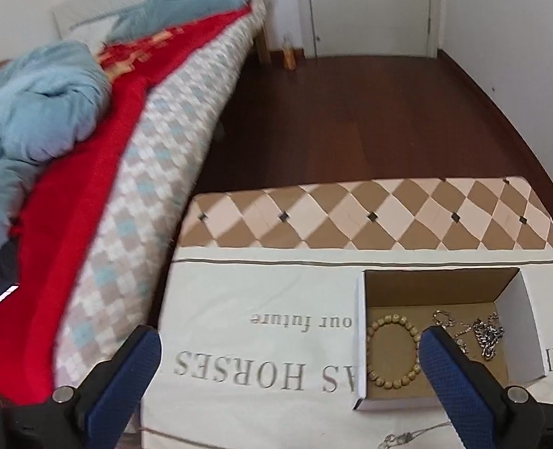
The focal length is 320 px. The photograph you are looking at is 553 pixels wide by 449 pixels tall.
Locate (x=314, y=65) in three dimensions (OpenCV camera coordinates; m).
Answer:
(0.237, -1.024, 1.833)

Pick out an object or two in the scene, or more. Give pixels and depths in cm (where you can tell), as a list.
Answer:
- box [436, 288]: 28.9 cm
- bead bracelet [392, 357]

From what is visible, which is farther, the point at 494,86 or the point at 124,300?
the point at 494,86

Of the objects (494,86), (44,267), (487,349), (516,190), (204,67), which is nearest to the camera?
(487,349)

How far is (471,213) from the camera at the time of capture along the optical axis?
0.385 metres

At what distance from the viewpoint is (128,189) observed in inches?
19.68

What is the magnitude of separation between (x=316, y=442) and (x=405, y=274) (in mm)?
182

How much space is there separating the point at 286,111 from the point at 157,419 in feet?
4.660

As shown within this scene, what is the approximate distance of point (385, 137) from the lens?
123.5 centimetres

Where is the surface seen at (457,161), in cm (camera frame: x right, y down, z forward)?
(71.7, -25.8, 109.4)

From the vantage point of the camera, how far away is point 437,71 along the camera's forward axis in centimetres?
164.9

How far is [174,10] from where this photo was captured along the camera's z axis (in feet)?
4.480

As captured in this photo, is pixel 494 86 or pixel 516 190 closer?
pixel 516 190

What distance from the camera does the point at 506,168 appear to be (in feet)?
3.394

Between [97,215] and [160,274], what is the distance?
0.141 metres

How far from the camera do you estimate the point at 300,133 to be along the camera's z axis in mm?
1326

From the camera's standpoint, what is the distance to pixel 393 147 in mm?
1187

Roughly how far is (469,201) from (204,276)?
0.387 meters
